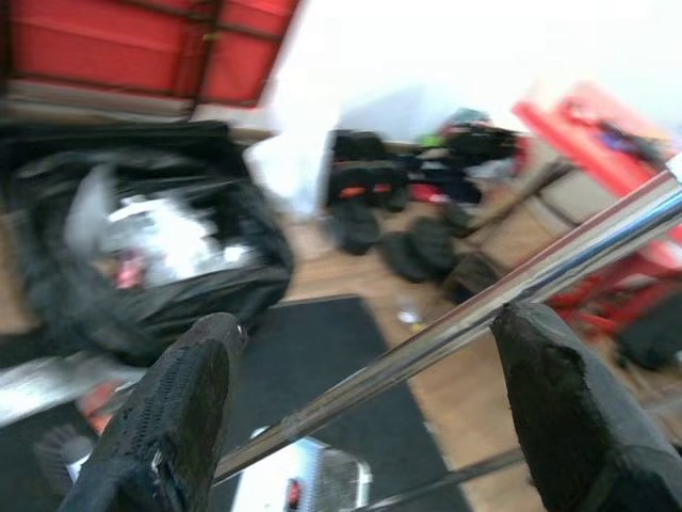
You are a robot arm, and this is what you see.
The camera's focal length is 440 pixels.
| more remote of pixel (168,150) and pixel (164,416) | pixel (168,150) |
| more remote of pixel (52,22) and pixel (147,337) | pixel (52,22) |
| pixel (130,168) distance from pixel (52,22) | 35 cm |
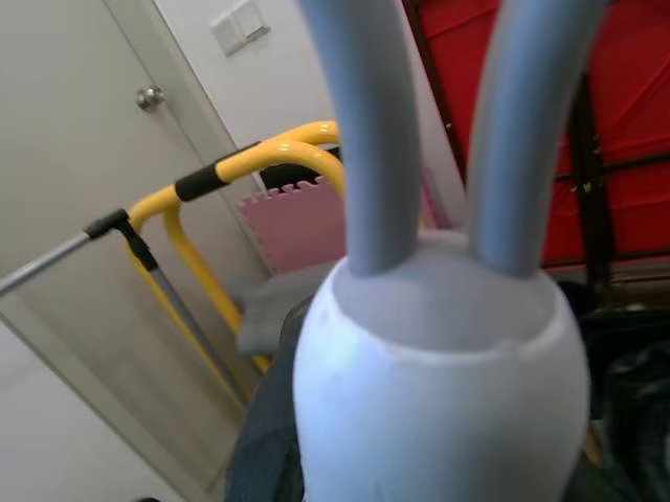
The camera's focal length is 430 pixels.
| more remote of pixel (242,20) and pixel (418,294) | pixel (242,20) |
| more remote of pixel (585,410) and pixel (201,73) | pixel (201,73) |
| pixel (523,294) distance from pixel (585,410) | 2 cm |
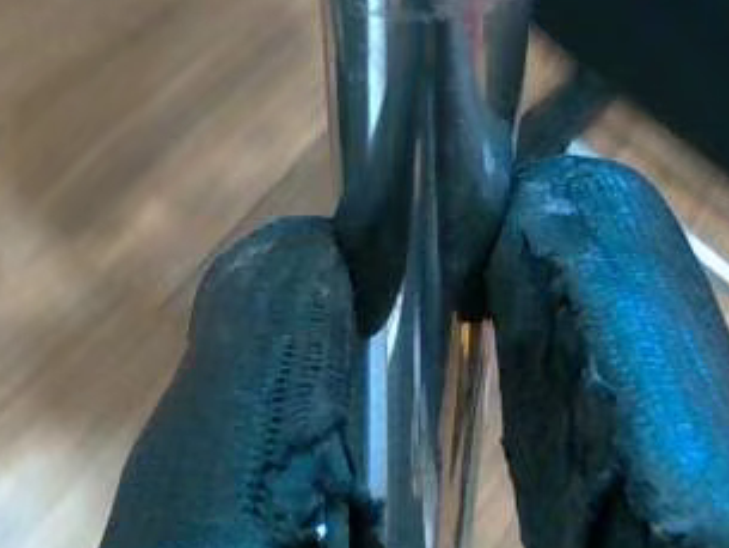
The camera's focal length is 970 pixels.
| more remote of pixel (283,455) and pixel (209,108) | pixel (209,108) |
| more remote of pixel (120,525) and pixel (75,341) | pixel (75,341) |
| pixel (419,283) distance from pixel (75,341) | 61 cm |
